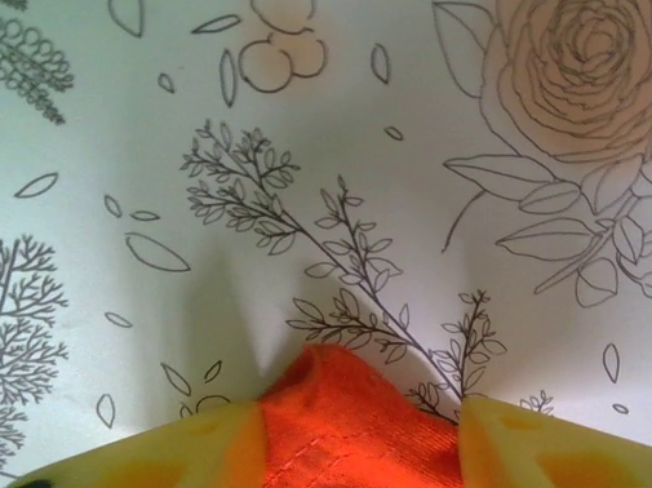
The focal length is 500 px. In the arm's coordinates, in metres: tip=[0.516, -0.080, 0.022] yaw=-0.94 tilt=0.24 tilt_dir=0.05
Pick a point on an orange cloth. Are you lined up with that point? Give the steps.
Orange cloth: pixel (360, 475)
Spot straight below the gripper: (361, 421)
Offset right in the image ≈ 0.000 m
Offset up in the image ≈ -0.011 m
Image right, in the arm's axes = (cos(yaw), sin(yaw)) = (cos(-0.94), sin(-0.94)) = (0.590, -0.808)
Image up, in the arm's axes = (-sin(yaw), cos(yaw)) = (0.808, 0.590)
Move = offset right × image right + offset up × image up = 0.000 × (0.590, -0.808) + (-0.011) × (0.808, 0.590) = (-0.009, -0.006) m
Target = tip + move = (0.516, -0.080) + (-0.009, -0.006) = (0.507, -0.086) m
Distance to move = √((-0.009)² + (-0.006)²) = 0.011 m
Lined up (within 0.02 m)? 0.011 < 0.02, so yes
